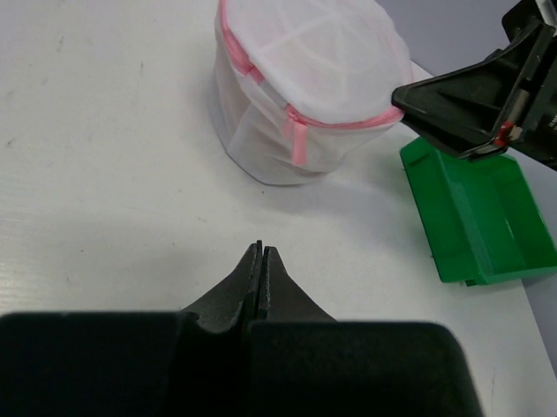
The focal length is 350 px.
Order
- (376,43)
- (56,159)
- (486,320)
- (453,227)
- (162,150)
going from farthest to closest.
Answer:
(486,320)
(453,227)
(162,150)
(376,43)
(56,159)

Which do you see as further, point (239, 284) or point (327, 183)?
point (327, 183)

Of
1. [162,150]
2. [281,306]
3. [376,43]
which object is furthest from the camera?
[162,150]

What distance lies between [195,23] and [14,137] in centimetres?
23.8

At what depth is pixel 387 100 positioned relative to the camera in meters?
0.267

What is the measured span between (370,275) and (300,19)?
28.0cm

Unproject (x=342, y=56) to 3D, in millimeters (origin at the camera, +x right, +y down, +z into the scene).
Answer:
(47, -111, 253)

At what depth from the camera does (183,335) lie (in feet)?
0.120

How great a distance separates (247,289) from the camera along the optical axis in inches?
3.72

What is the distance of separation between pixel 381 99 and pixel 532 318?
60.6cm

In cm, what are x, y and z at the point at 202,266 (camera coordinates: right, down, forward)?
(-6.2, 4.8, 28.3)

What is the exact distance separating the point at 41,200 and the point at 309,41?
0.705ft

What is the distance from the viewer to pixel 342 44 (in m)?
0.257

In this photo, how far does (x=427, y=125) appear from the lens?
289 millimetres

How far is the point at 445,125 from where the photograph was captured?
0.268 metres

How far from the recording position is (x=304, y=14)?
25.2 cm

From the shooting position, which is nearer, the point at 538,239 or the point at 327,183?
the point at 327,183

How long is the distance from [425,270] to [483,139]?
26.1cm

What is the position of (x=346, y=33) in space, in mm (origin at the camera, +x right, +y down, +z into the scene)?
(52, -134, 262)

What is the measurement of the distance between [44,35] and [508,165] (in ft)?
2.636

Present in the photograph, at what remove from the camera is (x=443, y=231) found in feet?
1.585

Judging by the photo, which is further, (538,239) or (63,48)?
(538,239)

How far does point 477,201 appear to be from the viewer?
0.673 m
